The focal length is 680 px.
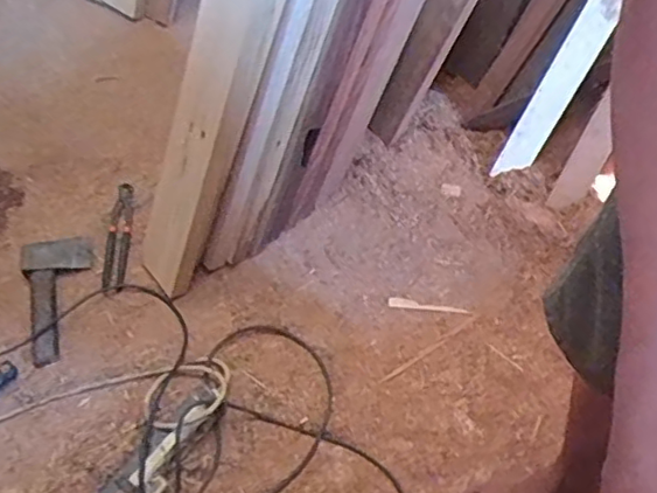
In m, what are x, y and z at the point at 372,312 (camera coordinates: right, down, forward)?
(0.080, 0.119, 1.231)

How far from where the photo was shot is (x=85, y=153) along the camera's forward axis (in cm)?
148.6

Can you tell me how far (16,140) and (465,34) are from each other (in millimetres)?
966

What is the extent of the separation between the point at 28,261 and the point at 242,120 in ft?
1.738

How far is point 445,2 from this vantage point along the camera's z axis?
1248mm

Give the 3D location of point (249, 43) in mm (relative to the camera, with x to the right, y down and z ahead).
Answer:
(-112, -287, 975)

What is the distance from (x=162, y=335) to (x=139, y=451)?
232 mm

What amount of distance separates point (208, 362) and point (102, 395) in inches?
7.10

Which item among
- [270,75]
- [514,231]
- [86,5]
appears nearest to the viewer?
[270,75]

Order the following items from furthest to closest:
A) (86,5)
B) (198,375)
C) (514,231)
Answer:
(86,5)
(514,231)
(198,375)

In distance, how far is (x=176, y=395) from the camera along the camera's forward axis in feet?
3.720

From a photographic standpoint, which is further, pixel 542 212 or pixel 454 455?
pixel 542 212

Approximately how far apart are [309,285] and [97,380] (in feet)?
1.299

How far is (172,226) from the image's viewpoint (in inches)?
47.26

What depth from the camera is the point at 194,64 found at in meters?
1.058

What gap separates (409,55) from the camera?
1282 mm

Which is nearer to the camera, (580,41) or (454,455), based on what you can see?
(454,455)

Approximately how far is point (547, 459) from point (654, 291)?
0.854 m

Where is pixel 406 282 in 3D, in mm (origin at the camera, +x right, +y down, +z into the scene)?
(146, 66, 1264)

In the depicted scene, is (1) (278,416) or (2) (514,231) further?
(2) (514,231)

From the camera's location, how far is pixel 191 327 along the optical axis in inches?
48.05

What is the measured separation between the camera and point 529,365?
115.3cm

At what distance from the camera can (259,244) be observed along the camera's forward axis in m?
1.291
